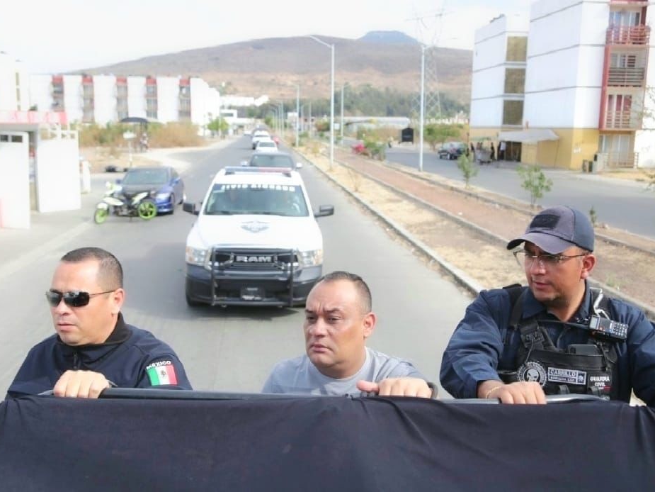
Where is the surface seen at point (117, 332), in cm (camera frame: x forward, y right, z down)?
(307, -89, 37)

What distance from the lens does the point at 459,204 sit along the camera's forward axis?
24565 millimetres

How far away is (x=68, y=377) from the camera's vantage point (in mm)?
2303

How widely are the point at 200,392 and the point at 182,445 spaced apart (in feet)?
0.52

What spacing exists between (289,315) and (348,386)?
662cm

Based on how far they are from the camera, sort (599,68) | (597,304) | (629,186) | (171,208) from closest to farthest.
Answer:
(597,304), (171,208), (629,186), (599,68)

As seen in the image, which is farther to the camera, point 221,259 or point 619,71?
point 619,71

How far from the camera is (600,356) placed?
9.50ft

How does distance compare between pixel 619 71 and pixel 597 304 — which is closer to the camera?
pixel 597 304

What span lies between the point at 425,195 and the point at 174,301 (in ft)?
61.8

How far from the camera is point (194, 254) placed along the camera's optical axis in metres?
9.50

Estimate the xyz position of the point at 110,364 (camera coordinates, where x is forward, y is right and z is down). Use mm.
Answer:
(2971, -891, 483)

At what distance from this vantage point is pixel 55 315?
9.74 ft

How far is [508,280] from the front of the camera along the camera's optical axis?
11549 millimetres

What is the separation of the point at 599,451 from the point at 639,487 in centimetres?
15

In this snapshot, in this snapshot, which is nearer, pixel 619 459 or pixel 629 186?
pixel 619 459

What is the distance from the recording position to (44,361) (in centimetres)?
302

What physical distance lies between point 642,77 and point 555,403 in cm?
5333

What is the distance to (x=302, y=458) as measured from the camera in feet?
6.89

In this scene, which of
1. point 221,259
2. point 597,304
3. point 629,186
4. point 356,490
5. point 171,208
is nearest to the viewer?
point 356,490

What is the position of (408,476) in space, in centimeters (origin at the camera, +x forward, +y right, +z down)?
(209, 23, 66)

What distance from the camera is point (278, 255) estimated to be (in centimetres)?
947

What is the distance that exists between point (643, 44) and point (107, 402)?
5372 centimetres
